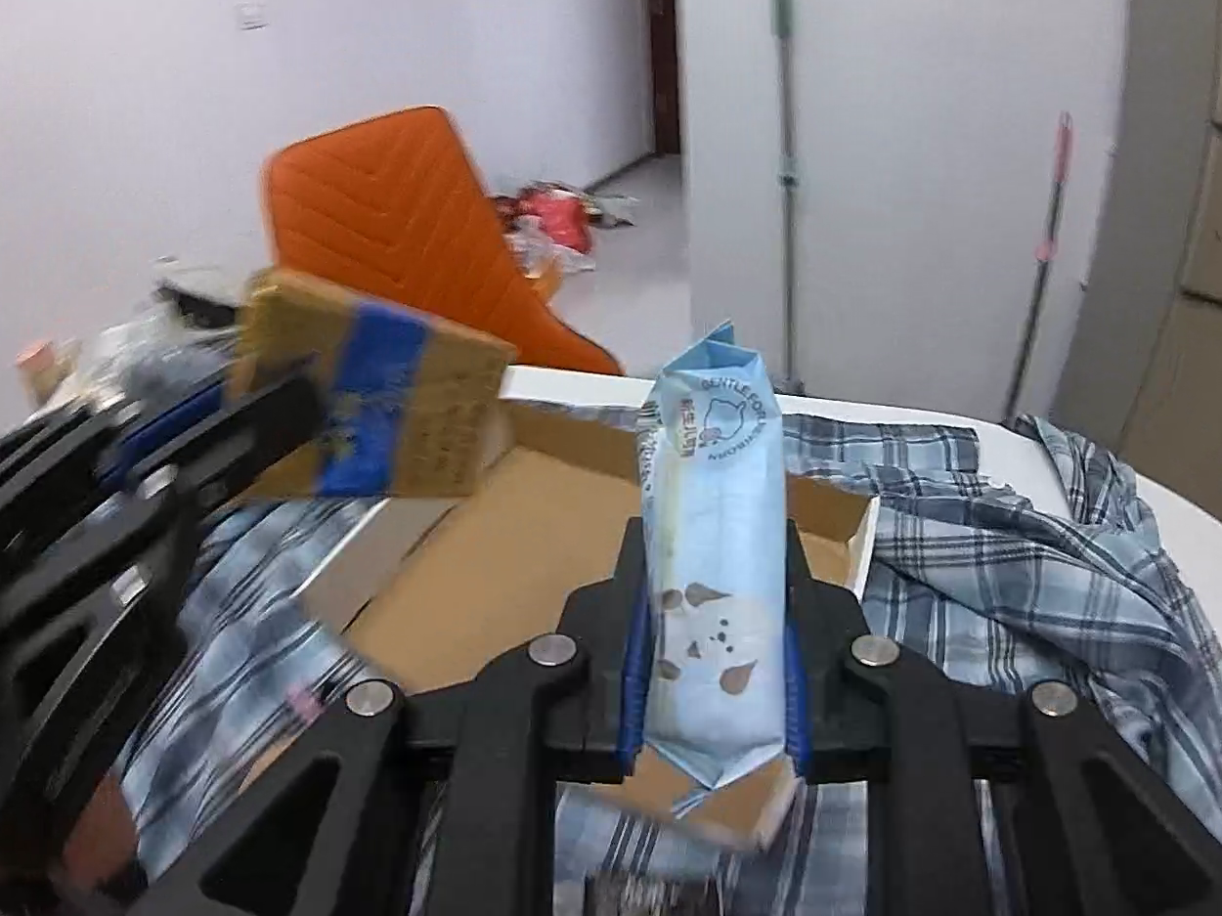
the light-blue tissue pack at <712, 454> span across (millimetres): 24
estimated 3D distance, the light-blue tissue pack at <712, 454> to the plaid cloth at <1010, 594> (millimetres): 236
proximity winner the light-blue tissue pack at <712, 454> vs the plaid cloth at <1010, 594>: light-blue tissue pack
